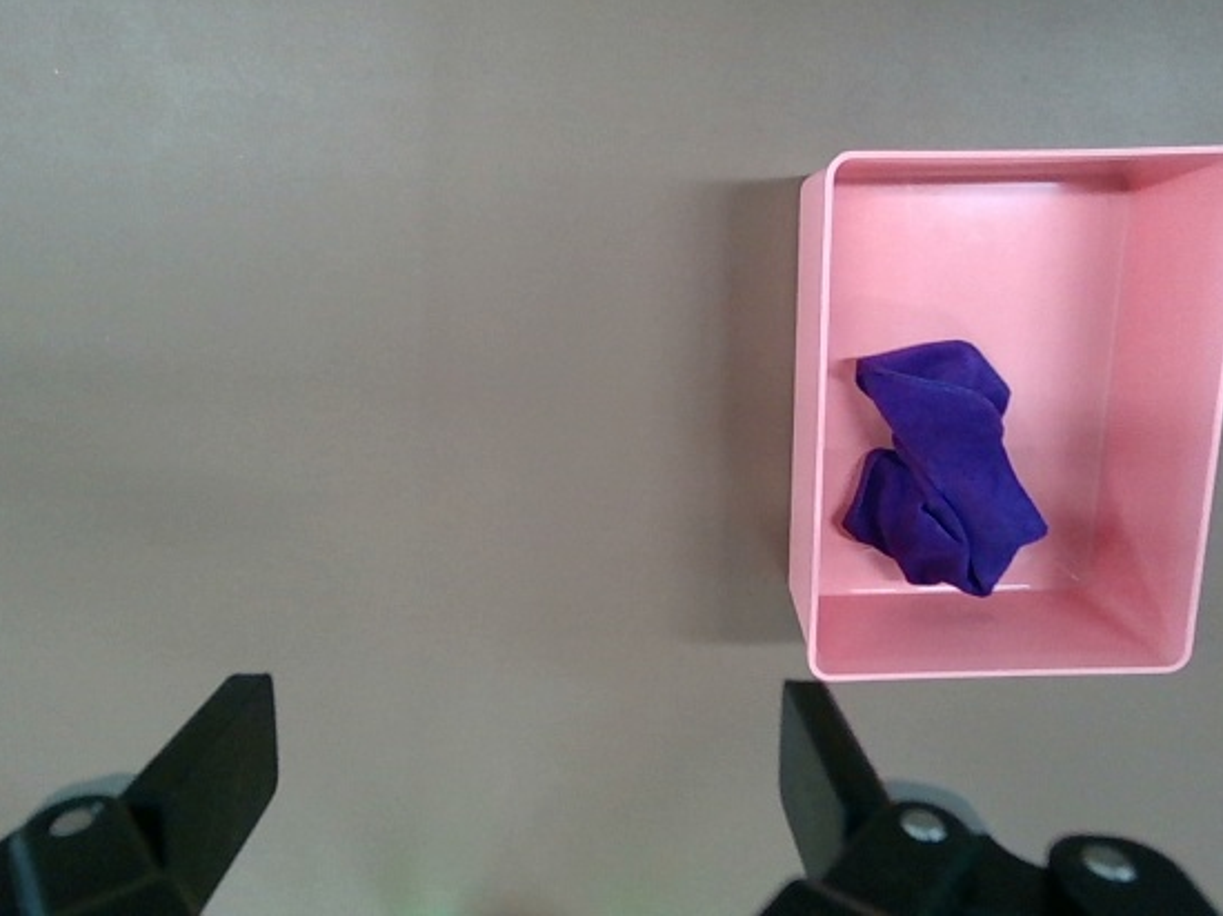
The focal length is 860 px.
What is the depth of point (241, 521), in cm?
61.4
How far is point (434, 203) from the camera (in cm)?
56.9
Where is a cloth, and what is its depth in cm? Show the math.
Position in the image: (946, 472)
Edge pixels: (940, 584), (960, 340)
Size in the image = √((960 - 940)² + (584 - 340)²) = 245 px
True size ≈ 16.5 cm
Depth = focal length × true size / size in the image = 860 × 16.5 / 245 = 57.9 cm
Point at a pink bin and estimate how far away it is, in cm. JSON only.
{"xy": [1168, 405], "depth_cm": 53.9}
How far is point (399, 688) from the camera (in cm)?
64.1
